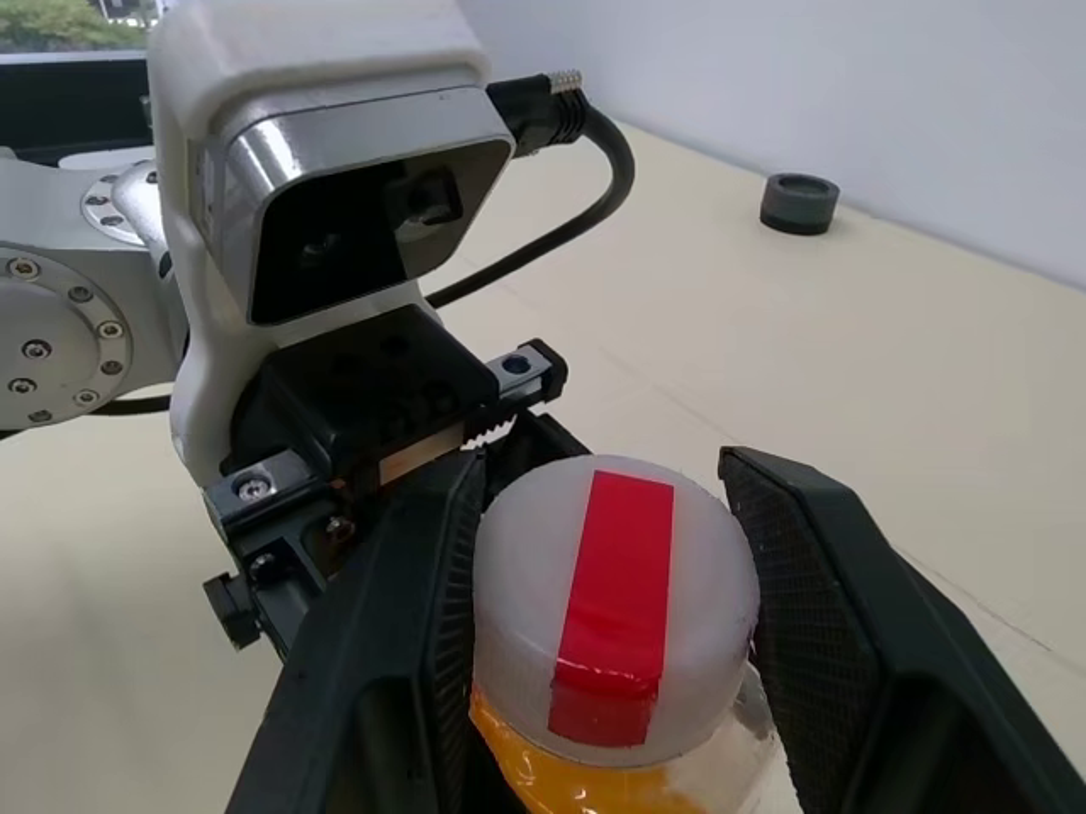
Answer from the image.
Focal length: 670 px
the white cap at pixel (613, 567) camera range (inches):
3
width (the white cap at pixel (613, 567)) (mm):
34
